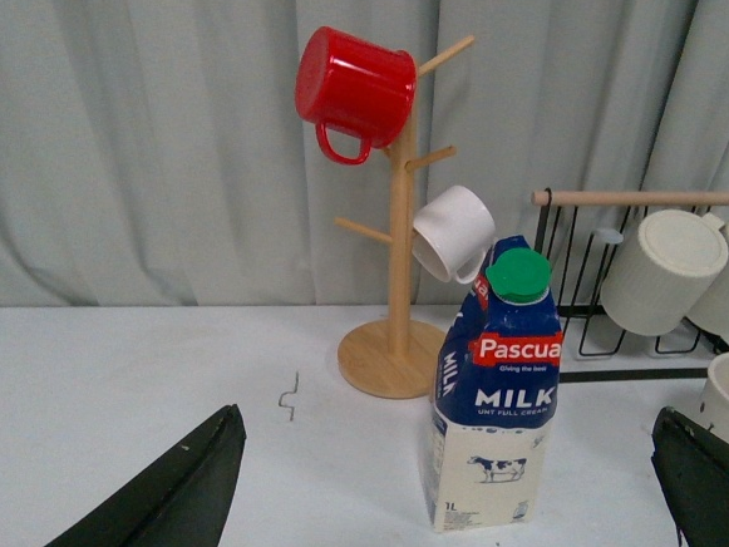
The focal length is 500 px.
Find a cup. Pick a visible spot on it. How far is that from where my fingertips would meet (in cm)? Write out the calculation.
Where the fingertips would meet: pixel (438, 410), depth: about 10.2 cm
Cup: pixel (356, 84), depth: about 34.4 cm
Forward = object depth - fingertip depth = 34.4 - 10.2 = 24.2 cm
Right of the fingertips: about -3.4 cm
Down from the fingertips: about -17.3 cm
Straight-line distance = sqrt(forward^2 + right^2 + down^2) = sqrt(24.2^2 + (-3.4)^2 + (-17.3)^2) = 29.9 cm
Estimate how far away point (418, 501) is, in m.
0.387
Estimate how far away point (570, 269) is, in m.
0.579
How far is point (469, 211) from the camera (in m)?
0.463
